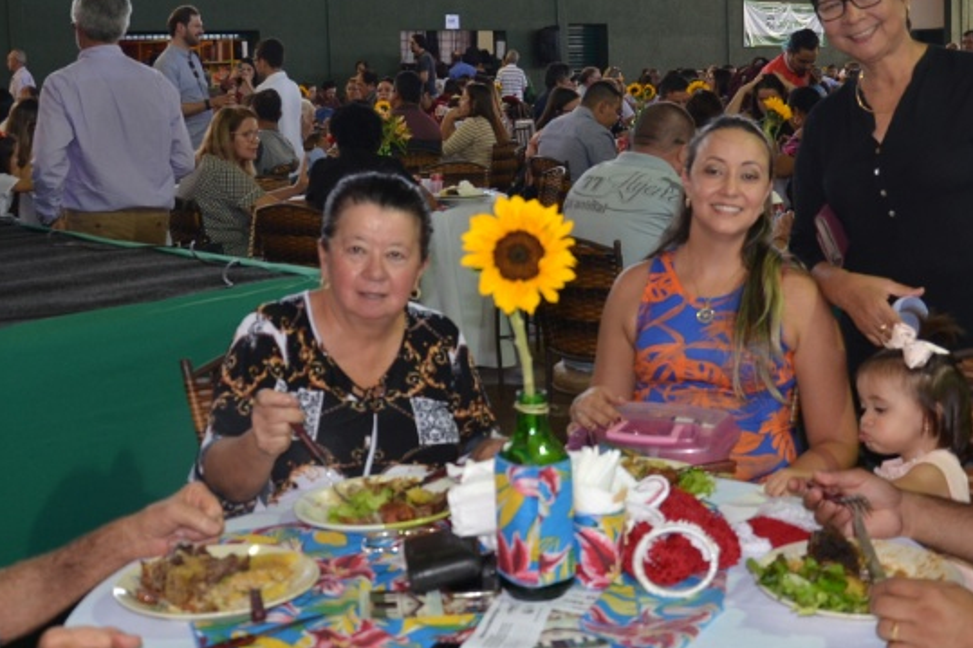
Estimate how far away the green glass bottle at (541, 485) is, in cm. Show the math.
Edges: (527, 399), (538, 600)
True span ≈ 24.0 cm
Span in pixels = √((538 − 527)² + (600 − 399)²) = 201 px
Focal length ≈ 1260 px
Depth = focal length × true span / span in pixels = 1260 × 24.0 / 201 = 150.4 cm
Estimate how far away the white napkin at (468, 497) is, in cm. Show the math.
Edges: (471, 459), (473, 536)
True span ≈ 9.8 cm
Span in pixels = √((473 − 471)² + (536 − 459)²) = 77 px
Depth = focal length × true span / span in pixels = 1260 × 9.8 / 77 = 160.4 cm
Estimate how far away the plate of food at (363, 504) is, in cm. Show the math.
Edges: (294, 506), (447, 498)
True span ≈ 22.3 cm
Span in pixels = √((447 − 294)² + (506 − 498)²) = 153 px
Depth = focal length × true span / span in pixels = 1260 × 22.3 / 153 = 183.6 cm
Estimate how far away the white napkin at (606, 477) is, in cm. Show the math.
Edges: (601, 447), (601, 516)
True span ≈ 8.7 cm
Span in pixels = 516 − 447 = 69 px
Depth = focal length × true span / span in pixels = 1260 × 8.7 / 69 = 158.9 cm
